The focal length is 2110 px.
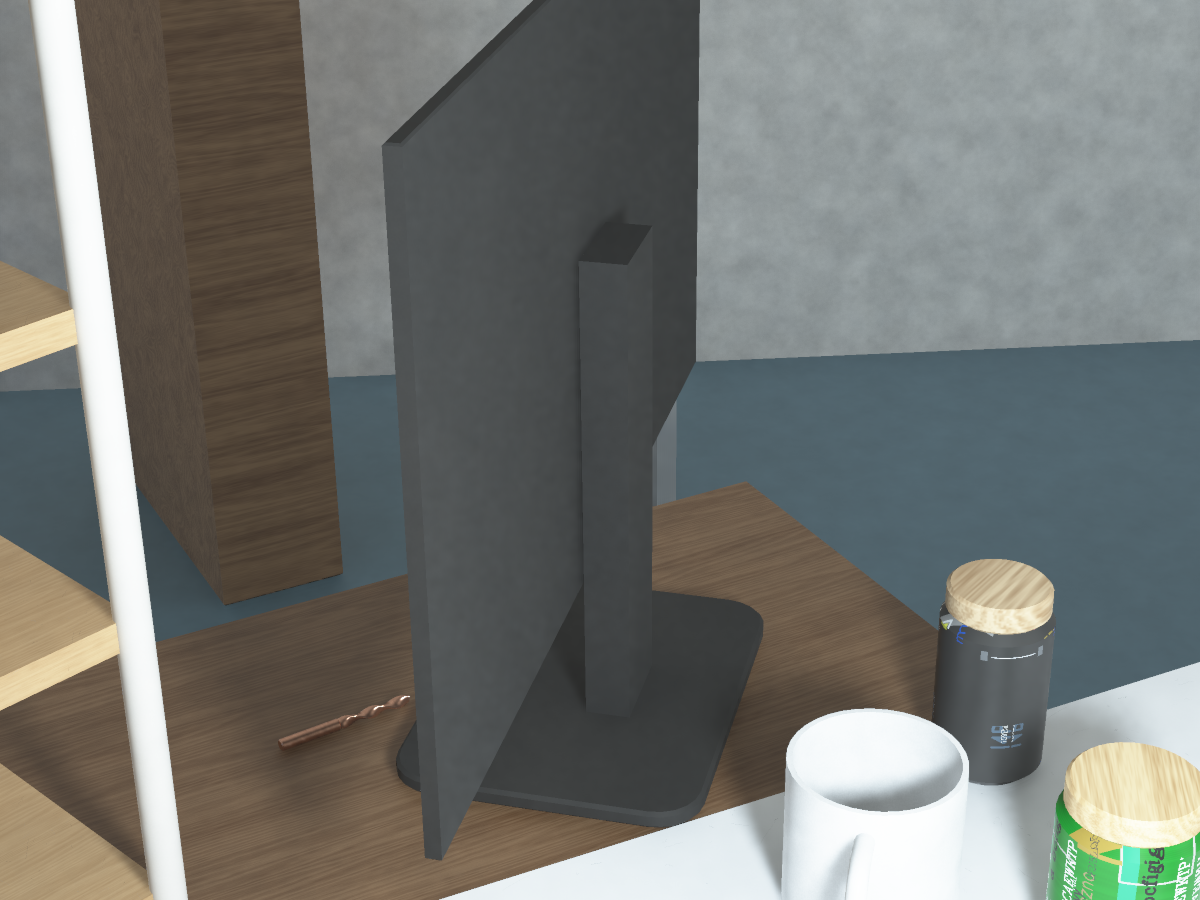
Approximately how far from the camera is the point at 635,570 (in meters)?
1.143

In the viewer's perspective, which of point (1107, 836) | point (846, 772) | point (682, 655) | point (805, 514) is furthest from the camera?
point (805, 514)

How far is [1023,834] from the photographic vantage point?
109.0 centimetres

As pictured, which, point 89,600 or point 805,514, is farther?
point 805,514

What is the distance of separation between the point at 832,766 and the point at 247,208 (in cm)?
176.2

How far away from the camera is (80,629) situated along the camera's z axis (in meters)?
0.956

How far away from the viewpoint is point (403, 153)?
78.3cm

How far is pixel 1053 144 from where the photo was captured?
344.7 cm

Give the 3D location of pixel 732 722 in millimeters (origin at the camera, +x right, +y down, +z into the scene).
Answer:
(74, 152, 1177)

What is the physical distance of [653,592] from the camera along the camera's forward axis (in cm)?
128.8

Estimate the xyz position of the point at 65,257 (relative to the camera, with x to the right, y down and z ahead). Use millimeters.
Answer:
(-223, -80, 879)

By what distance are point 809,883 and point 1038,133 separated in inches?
102.58

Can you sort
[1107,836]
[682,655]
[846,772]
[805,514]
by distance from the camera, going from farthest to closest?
[805,514]
[682,655]
[846,772]
[1107,836]

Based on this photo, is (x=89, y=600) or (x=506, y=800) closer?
(x=89, y=600)

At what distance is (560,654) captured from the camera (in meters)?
1.228

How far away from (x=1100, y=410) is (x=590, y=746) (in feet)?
7.874

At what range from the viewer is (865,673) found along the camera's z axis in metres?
1.228

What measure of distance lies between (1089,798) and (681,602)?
37.5 centimetres

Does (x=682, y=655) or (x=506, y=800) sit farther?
(x=682, y=655)

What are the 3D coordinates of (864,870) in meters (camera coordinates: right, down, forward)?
(0.120, 0.191, 0.958)

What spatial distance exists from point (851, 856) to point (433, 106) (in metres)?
0.394

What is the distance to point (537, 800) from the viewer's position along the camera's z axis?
1.107m

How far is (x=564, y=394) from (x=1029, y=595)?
0.858 feet
